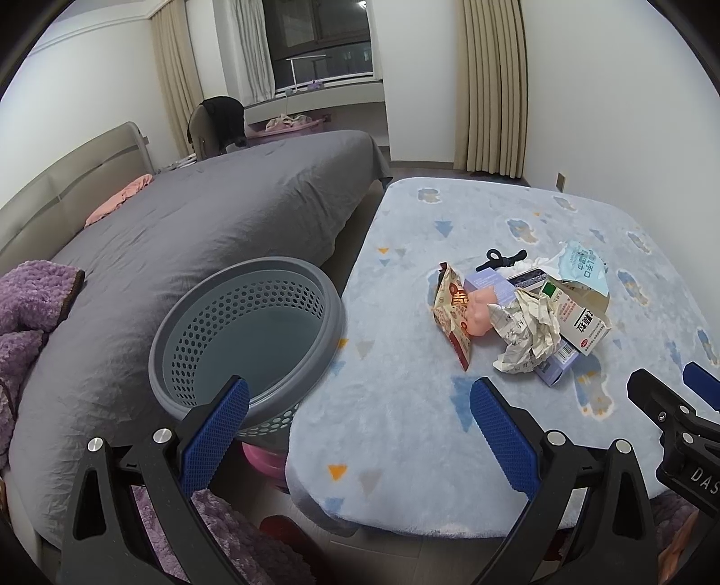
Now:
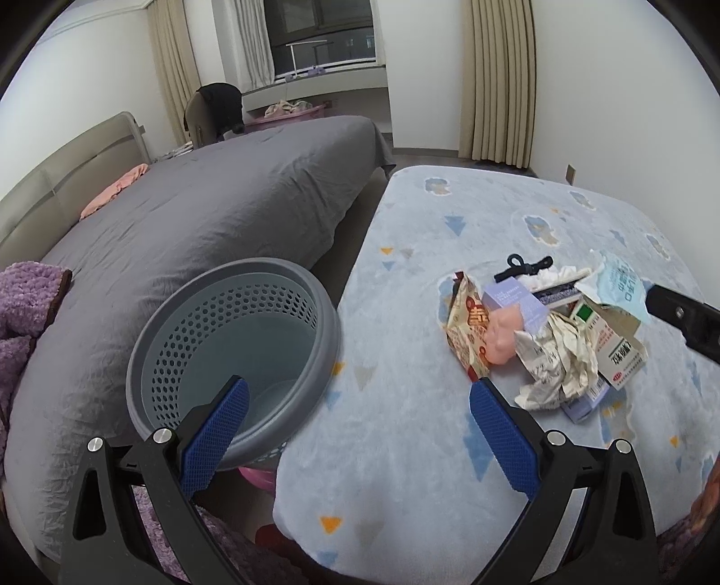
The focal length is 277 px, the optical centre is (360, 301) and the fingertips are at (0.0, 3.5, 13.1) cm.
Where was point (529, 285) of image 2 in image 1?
[506, 274]
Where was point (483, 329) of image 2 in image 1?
[464, 308]
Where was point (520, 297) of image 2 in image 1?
[496, 282]
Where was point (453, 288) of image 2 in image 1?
[439, 277]
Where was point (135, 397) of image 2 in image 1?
[158, 376]
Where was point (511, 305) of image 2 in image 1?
[487, 287]
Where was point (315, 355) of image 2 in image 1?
[323, 334]
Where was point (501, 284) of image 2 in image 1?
[480, 273]
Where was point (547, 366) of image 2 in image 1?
[516, 330]
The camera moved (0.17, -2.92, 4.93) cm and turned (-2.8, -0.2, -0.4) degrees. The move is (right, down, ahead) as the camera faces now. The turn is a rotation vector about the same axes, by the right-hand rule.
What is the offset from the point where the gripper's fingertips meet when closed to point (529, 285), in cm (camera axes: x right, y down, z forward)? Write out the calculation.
In image 1: (506, 274)
Lens distortion: noticeable, but triangulation still works here
Without the rotation = (506, 274) rotated by (2.8, 0.2, 0.4) degrees = (508, 261)
Parallax in y = 261 - 285 = -24 px
Pixels from centre = 261 - 301 = -40 px
Depth = (focal length * move down - pixels from centre * move ahead) / parallax = (277 * (-2.92) - (-40) * 4.93) / (-24) = (-808.84 - (-197.2)) / (-24) = -611.64 / (-24) = 25.5 cm
Right of the camera: about 18.0 cm
Down from the camera: about -1.7 cm
From the fingertips = (right, down, depth) - fingertips = (18.0, -1.7, 25.5) - (0.0, 3.5, 13.1) = (18.0, -5.2, 12.4) cm
Between the fingers? no
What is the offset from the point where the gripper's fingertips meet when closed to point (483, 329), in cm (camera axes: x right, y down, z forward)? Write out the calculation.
In image 1: (464, 308)
Lens distortion: small
Without the rotation = (464, 308) rotated by (2.8, 0.2, 0.4) degrees = (465, 295)
Parallax in y = 295 - 329 = -34 px
Pixels from centre = 295 - 301 = -6 px
Depth = (focal length * move down - pixels from centre * move ahead) / parallax = (277 * (-2.92) - (-6) * 4.93) / (-34) = (-808.84 - (-29.58)) / (-34) = -779.26 / (-34) = 22.9 cm
Right of the camera: about 11.0 cm
Down from the camera: about 2.5 cm
From the fingertips = (right, down, depth) - fingertips = (11.0, 2.5, 22.9) - (0.0, 3.5, 13.1) = (11.0, -1.0, 9.8) cm
Between the fingers? no
